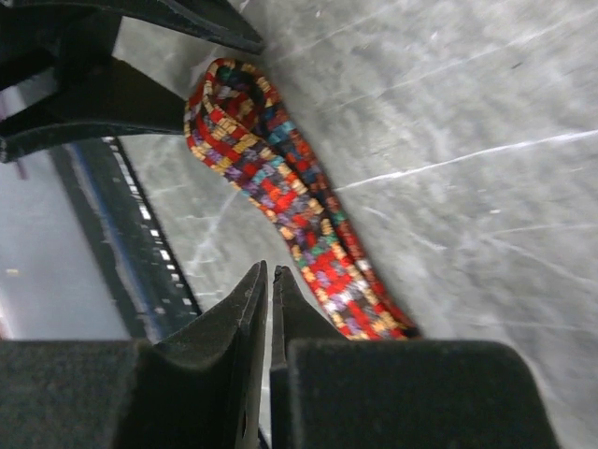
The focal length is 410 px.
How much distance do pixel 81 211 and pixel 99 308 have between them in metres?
0.104

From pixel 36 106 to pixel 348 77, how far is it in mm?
161

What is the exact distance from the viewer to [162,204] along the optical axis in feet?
1.068

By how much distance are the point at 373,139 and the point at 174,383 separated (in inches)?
7.01

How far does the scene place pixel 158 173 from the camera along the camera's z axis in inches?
12.61

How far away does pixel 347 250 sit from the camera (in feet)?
0.704

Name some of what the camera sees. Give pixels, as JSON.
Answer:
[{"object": "tie", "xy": [293, 202]}]

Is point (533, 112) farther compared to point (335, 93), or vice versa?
point (335, 93)

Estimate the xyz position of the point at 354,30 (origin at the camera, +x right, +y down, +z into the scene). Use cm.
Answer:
(2.7, -9.4, 19.7)

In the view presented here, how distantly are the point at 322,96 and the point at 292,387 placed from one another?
20.1 cm

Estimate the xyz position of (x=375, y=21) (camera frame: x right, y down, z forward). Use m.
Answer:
(0.036, -0.095, 0.191)

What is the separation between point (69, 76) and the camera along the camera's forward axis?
220mm

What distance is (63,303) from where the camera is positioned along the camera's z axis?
491 millimetres

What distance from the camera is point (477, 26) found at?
0.165 m

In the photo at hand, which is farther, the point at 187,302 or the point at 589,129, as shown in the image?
the point at 187,302

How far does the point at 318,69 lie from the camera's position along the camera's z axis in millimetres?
214

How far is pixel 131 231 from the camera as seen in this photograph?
1.182 feet

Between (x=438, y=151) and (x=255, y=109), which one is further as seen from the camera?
(x=255, y=109)
